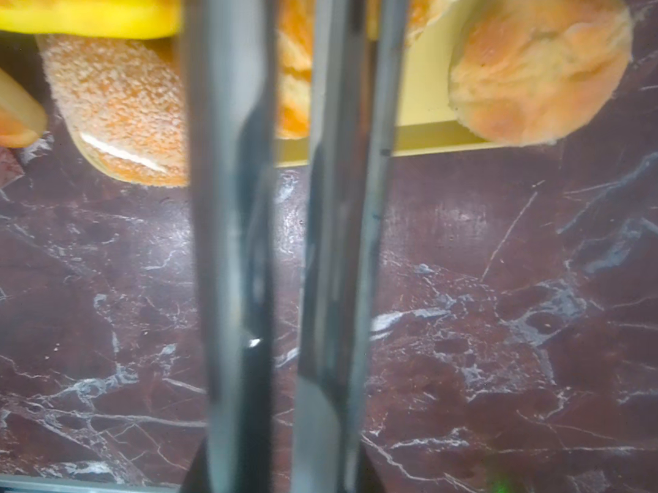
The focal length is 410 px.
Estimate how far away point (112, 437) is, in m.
0.384
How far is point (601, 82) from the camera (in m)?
0.162
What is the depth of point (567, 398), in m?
0.279
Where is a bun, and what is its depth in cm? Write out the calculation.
Position in the image: (538, 65)
Edge pixels: (470, 26), (611, 94)
Span in the image = √((611 − 470)² + (94 − 26)²) = 157 px
True span ≈ 6.1 cm
Depth = focal length × true span ÷ span in the image = 410 × 6.1 ÷ 157 = 15.9 cm
